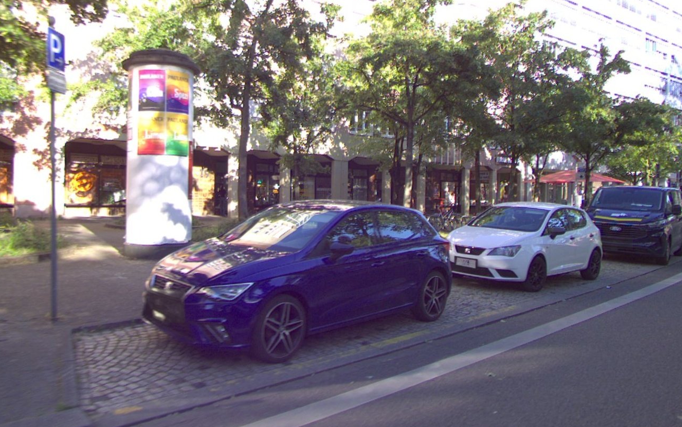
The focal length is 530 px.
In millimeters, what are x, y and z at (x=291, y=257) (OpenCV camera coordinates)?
(-481, 401, 5030)

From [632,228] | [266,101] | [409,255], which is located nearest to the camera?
[409,255]

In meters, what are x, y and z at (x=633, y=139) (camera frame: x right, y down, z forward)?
(13.87, -3.45, 26.96)

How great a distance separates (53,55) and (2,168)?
20015 millimetres

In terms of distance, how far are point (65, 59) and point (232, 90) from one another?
8.66m

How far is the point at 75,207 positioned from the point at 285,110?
48.6 feet

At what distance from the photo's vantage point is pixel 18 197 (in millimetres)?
19584

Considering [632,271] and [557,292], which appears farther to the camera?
[632,271]

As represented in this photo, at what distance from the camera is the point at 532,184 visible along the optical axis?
1670 inches

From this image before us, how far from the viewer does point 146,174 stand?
10338mm

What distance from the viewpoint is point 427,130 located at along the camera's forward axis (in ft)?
80.8

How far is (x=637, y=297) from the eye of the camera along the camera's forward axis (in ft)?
28.6

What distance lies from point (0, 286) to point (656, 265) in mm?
13616

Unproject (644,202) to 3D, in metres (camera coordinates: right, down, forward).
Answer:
(7.82, -0.31, 14.73)

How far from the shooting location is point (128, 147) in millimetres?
10550

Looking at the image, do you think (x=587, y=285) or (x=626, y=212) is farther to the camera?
(x=626, y=212)

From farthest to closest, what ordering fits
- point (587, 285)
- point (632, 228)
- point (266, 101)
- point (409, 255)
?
point (266, 101) → point (632, 228) → point (587, 285) → point (409, 255)

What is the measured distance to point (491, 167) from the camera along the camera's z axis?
4008 centimetres

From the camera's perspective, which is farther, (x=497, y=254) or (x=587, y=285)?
(x=587, y=285)

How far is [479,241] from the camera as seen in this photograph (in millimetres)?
9185

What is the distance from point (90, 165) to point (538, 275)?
2110 cm

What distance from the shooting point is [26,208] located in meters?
19.8

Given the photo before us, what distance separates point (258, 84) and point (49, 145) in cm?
1113
